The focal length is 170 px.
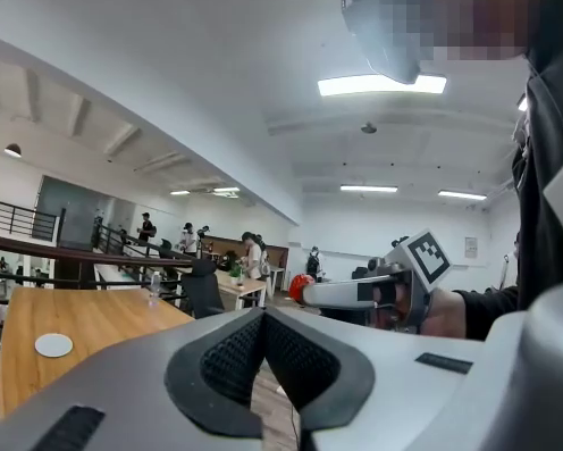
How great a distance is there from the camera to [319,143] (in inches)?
116.83

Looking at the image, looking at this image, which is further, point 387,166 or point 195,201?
point 195,201

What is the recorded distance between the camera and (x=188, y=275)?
1.44 meters

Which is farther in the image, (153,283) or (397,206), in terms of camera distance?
(397,206)

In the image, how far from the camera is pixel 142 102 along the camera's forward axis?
902 mm

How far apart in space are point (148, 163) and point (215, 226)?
3029 mm

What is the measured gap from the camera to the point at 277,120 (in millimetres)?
2571

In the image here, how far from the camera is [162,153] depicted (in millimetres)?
3888

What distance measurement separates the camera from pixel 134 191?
4.69 m

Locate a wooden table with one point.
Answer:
[110,319]

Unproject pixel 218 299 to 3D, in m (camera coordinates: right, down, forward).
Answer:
(-0.633, 0.760, 1.600)

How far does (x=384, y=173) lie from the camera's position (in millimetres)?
3414

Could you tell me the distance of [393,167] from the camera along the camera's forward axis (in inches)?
124.36

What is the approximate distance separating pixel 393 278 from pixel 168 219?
685.1 cm

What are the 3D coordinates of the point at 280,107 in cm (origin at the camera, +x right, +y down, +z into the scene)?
(2.0, -180.0, 231.5)

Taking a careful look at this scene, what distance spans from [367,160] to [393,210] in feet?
5.41

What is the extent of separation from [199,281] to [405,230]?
4.52 m

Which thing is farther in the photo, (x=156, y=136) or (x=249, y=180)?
(x=249, y=180)

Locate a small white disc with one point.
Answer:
[52,344]
